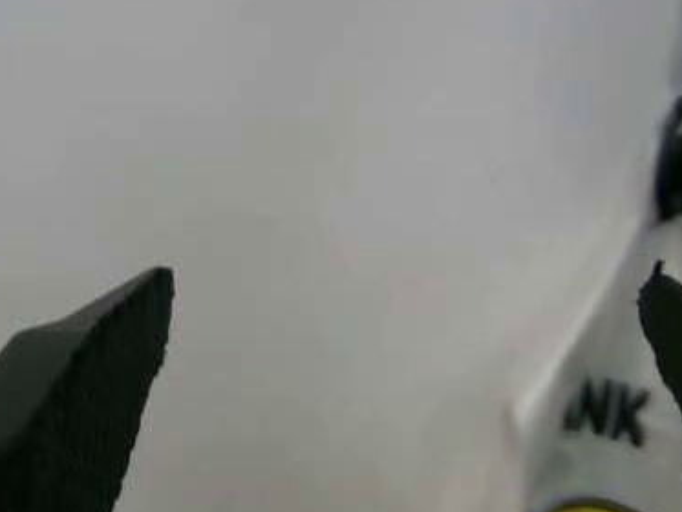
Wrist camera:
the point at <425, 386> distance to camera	43.1 centimeters
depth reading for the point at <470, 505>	43.8 centimeters
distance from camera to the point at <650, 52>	41.1 centimeters
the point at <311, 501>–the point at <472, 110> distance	24.1 centimeters
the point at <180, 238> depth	40.8 centimeters
